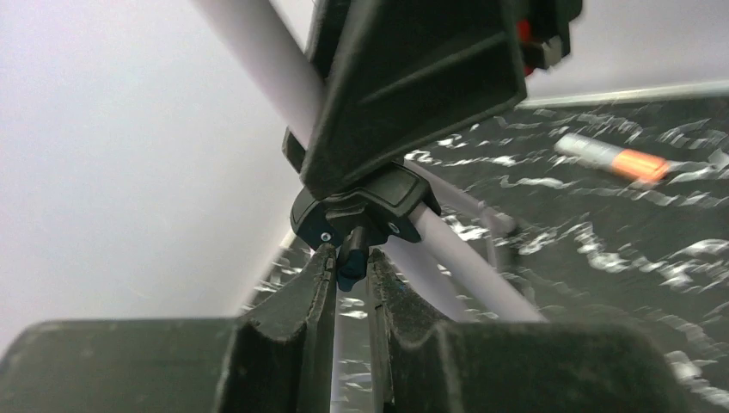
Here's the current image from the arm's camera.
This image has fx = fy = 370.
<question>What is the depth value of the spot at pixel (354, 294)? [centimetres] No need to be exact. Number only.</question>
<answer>48</answer>
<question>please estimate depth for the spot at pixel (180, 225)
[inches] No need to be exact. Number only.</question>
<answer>20</answer>
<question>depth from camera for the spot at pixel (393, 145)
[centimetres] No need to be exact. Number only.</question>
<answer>13</answer>
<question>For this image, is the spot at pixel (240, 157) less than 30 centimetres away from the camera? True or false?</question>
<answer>False</answer>
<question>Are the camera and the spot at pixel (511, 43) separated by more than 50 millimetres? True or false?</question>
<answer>True</answer>
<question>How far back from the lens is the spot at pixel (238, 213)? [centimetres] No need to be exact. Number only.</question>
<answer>58</answer>
